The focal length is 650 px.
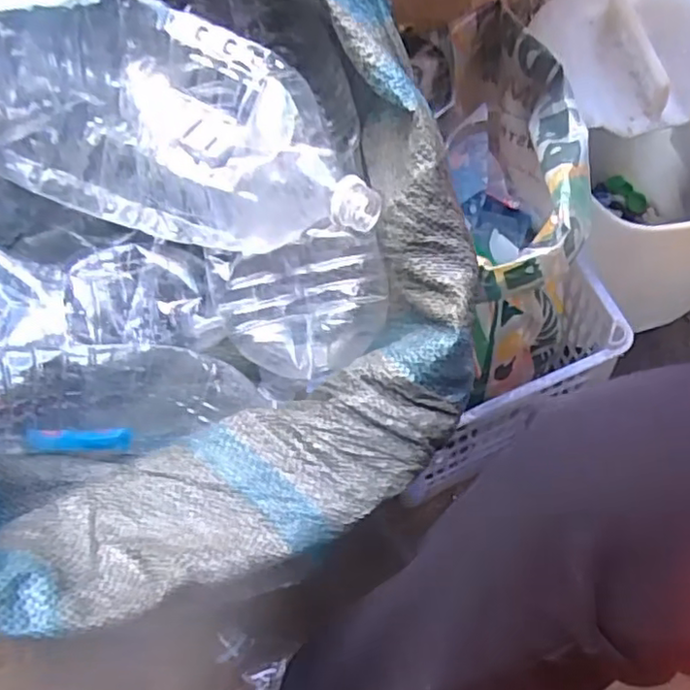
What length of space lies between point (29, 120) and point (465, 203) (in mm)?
390

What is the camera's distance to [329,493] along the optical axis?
1.318ft

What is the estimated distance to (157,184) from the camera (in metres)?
0.492

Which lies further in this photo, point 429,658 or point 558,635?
point 429,658

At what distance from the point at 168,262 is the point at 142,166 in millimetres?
85

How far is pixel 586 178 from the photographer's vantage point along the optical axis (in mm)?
552

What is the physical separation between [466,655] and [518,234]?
523mm

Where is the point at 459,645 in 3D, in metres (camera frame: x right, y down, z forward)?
(0.054, 0.142, 0.285)

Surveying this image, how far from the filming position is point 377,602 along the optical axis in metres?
0.371

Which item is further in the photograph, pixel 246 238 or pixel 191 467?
pixel 246 238

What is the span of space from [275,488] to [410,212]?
0.187 metres

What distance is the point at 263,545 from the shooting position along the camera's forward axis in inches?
15.15

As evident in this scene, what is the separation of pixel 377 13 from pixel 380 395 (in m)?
0.308

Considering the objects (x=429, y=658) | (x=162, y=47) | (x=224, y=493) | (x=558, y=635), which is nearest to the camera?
(x=558, y=635)

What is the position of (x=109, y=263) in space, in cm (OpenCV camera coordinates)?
(-17.6, -5.8, 55.0)

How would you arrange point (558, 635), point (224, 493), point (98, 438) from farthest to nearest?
point (98, 438) > point (224, 493) > point (558, 635)

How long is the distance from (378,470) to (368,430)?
0.026m

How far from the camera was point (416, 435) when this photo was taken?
1.351 ft

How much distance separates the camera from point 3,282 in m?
0.534

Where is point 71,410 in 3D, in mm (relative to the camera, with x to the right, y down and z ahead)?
(-190, 51, 500)

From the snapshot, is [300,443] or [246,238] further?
[246,238]

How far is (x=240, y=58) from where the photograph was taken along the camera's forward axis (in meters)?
0.460

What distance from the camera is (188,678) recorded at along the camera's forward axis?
0.620 metres
